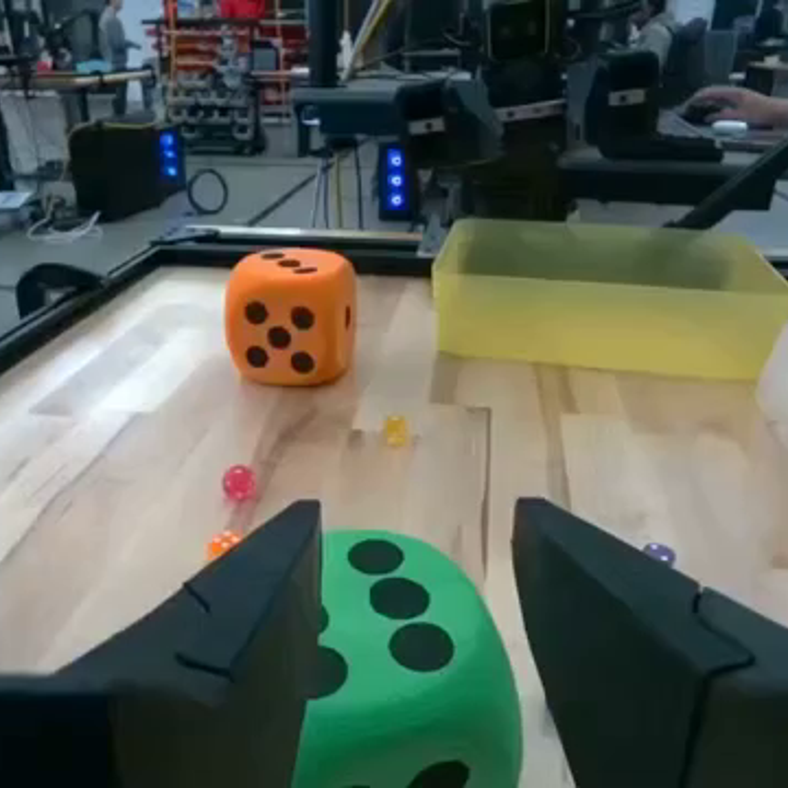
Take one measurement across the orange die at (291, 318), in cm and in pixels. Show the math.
Physical size ≈ 9.6 cm
Opposite edges: (291, 250), (291, 384)
Size in the image = 384 - 250 = 134 px
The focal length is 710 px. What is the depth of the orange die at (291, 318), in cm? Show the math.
Depth = focal length · physical size / size in the image = 710 · 9.6 / 134 = 50.9 cm
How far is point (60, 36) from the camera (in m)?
4.505
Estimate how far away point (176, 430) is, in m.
0.453
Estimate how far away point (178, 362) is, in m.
0.549
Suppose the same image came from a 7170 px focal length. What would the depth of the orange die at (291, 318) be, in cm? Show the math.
Depth = focal length · physical size / size in the image = 7170 · 9.6 / 134 = 513.7 cm
